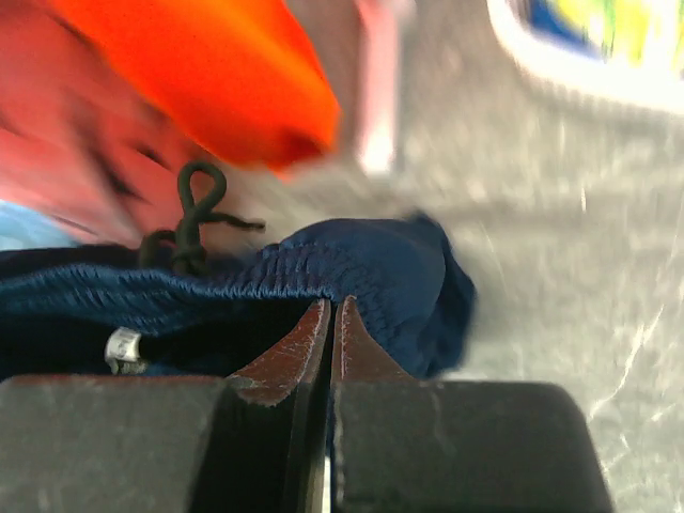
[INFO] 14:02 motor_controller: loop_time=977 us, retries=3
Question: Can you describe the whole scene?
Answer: A gripper with two dark jaws is closing in on a piece of dark navy clothing that lies on a grey, marked surface. Bright orange and red fabric is at the upper left, and part of a white container with blue and yellow-green contents is at the upper right. Much of the background is blurry.

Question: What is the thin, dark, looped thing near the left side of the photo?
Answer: A drawstring or cord

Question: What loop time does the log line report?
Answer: The log line reports a loop time of 977 us.

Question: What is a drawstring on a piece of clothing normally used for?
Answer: It is used to tighten or loosen the clothing so that it fits.

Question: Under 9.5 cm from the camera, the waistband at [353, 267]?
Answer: No

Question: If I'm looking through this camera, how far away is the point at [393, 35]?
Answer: 42.3 cm

